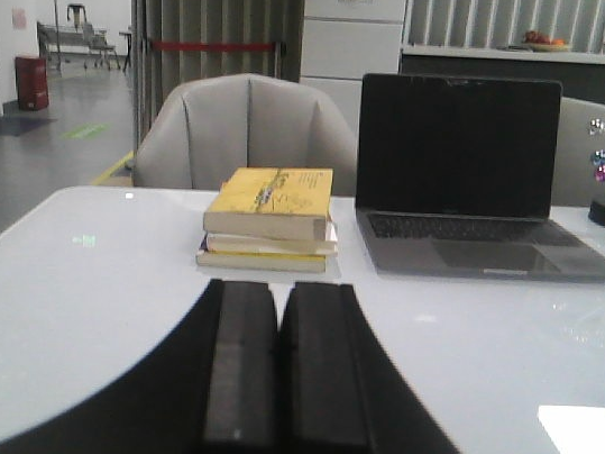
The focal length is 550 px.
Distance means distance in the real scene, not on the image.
Work out how far the spot at <396, 215> is from the spot at <85, 283>. 454 mm
which is nearer, the spot at <170, 216> or the spot at <85, 283> the spot at <85, 283>
In this picture, how far from the camera is the spot at <375, 384>? 85 mm
Can you tell me which is farther away, the spot at <143, 174> or the spot at <34, 233>? the spot at <143, 174>
How far is the spot at <341, 221> from where the picture was taken? 815 mm
Now find how far the spot at <341, 221> is from the spot at <375, 384>. 732 mm
